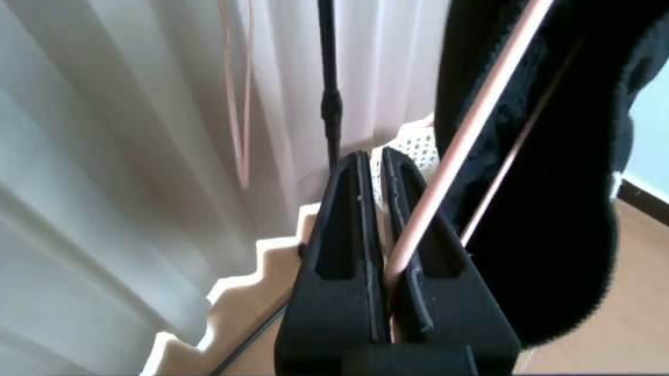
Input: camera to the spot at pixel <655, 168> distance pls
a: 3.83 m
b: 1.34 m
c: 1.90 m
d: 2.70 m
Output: b: 1.34 m
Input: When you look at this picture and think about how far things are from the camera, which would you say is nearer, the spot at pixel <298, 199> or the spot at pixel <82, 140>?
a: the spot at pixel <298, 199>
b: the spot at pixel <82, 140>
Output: b: the spot at pixel <82, 140>
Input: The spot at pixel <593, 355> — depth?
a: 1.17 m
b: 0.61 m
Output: a: 1.17 m
